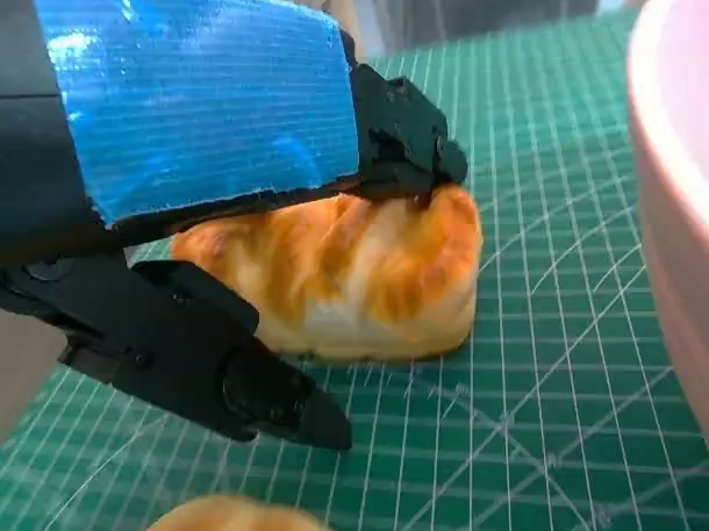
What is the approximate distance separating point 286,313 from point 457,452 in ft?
0.208

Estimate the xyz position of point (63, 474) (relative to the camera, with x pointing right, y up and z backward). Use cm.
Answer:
(-10.0, -7.2, -15.5)

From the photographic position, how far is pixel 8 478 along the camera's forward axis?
6.31 inches

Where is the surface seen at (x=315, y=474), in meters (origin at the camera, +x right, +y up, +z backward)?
(-0.011, -0.061, -0.132)

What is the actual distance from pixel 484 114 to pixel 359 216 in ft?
0.464

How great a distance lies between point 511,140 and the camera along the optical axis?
0.221m

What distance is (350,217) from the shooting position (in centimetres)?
13.9

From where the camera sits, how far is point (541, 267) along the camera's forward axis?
0.534 feet

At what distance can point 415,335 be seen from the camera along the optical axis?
13.4cm

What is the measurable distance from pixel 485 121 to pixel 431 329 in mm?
149

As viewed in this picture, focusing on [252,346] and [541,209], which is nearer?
[252,346]

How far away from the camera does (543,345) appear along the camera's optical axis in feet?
0.465

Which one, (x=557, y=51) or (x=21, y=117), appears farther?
(x=557, y=51)

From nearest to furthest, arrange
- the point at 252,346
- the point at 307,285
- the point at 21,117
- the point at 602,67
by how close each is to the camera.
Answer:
the point at 21,117
the point at 252,346
the point at 307,285
the point at 602,67

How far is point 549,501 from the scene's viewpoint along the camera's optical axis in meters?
0.112

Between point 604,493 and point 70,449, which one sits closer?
point 604,493

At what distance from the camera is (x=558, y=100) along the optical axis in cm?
23.4

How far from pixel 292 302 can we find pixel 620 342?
9.9 centimetres

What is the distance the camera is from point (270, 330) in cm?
14.8

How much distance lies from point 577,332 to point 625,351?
0.046ft

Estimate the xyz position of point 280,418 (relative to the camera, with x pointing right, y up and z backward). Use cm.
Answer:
(-1.6, -3.3, -9.8)

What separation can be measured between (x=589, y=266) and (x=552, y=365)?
43mm

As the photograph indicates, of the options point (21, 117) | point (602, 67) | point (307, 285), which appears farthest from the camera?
point (602, 67)
